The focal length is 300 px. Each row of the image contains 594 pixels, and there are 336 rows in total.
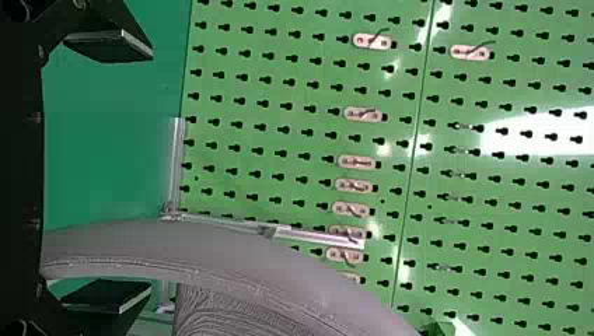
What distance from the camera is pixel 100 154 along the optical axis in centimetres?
41.7

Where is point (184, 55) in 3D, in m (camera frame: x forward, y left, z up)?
(0.627, 0.233, 0.240)

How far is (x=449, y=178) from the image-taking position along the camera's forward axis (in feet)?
2.058

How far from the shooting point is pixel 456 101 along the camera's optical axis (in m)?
0.627

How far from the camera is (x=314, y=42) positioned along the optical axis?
2.047 ft

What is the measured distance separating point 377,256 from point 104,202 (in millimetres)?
515

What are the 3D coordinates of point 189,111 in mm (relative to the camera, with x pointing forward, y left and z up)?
(641, 226, 126)

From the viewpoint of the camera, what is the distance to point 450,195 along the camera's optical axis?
62.8 centimetres

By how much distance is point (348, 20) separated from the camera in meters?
0.618

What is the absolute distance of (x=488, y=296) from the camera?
2.085 ft

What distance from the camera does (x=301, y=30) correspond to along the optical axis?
24.56 inches

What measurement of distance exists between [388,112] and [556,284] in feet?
1.659

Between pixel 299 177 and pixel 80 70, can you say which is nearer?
pixel 80 70

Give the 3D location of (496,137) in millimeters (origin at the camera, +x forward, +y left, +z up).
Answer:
(619, -413, 67)

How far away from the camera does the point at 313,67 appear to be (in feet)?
2.055

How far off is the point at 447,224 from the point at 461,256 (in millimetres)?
75

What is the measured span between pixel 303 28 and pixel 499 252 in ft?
2.045

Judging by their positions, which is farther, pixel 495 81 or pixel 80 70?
pixel 495 81

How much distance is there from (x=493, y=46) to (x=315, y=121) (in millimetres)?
391

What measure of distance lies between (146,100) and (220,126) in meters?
0.161
